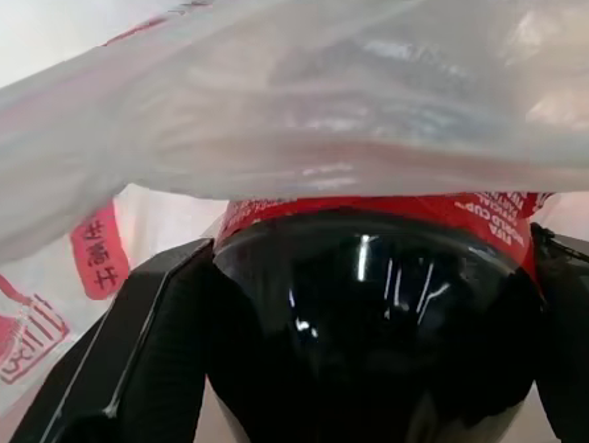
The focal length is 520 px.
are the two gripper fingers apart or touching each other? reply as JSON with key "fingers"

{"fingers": "apart"}

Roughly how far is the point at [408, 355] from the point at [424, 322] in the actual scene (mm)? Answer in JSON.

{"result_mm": 5}

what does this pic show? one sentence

A wrist-camera close-up of a shiny black rounded object between two dark gripper fingers, with red printed packaging and translucent plastic around it.

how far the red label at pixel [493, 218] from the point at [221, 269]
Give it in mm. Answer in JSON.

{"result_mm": 44}

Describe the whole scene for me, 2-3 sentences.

A glossy, rounded black object with red printed wrapping behind it fills the lower middle of the view, with a dark gripper finger on each side. Translucent whitish plastic stretches across the top, and more plastic with red printing, including Chinese characters, is on the left. Bright light reflections show on the black surface.

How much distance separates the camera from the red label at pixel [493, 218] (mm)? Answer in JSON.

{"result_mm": 82}

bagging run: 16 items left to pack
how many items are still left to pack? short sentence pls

There are 16 items left to pack.

